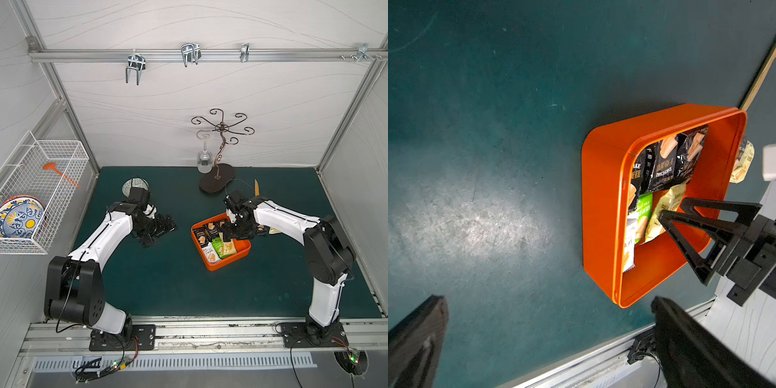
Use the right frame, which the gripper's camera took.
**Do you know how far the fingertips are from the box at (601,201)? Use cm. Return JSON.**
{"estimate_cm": 12.0}

